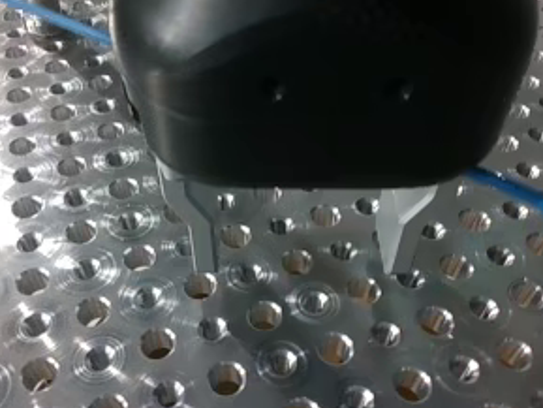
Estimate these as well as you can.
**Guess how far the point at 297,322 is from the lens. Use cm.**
Depth: 14.8 centimetres.

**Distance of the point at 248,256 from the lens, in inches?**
Close to 6.4 inches.

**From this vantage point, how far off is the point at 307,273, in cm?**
15.8 centimetres, roughly.

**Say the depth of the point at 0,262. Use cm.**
Looks like 15.7 centimetres.

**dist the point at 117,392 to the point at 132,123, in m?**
Around 0.098 metres, point to point.

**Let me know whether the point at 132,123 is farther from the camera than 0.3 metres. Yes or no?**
no

